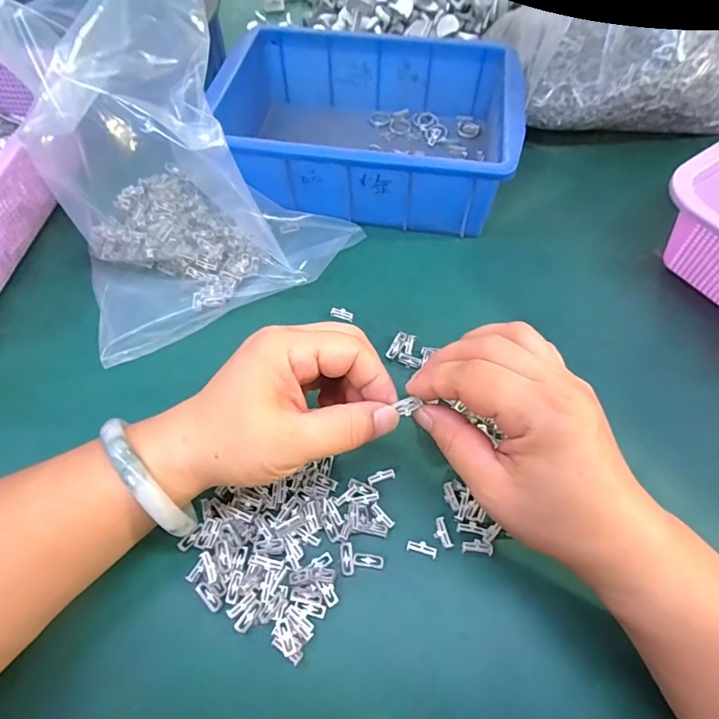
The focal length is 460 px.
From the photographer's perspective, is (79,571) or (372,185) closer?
(79,571)

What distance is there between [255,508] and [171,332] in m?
0.15

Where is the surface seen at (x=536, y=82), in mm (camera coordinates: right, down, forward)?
(157, -245, 405)

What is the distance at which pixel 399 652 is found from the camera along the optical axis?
233mm

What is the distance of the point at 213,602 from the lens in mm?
241

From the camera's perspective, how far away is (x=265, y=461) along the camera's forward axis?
0.20 metres

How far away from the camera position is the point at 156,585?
0.812 feet

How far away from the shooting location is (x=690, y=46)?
1.237 feet

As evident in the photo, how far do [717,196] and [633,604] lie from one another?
0.33 meters

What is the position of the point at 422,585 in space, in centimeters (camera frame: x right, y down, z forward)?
(3.4, 12.2, 24.8)

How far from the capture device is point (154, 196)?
36.0 cm

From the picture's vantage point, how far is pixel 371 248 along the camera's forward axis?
37.8 centimetres

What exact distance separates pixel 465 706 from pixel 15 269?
16.68 inches

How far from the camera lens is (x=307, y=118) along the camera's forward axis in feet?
1.51

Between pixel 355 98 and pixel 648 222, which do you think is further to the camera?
pixel 355 98

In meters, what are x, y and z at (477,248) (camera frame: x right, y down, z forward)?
(0.096, -0.090, 0.374)

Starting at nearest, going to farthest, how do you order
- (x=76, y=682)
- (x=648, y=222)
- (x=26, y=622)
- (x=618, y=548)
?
(x=618, y=548) < (x=26, y=622) < (x=76, y=682) < (x=648, y=222)

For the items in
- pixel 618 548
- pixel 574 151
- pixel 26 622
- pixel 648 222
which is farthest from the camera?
pixel 574 151

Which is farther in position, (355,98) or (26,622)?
(355,98)

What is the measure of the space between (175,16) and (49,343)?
0.749ft

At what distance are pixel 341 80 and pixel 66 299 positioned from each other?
320 millimetres

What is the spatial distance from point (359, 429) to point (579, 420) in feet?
0.30

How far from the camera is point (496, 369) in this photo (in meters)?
0.20
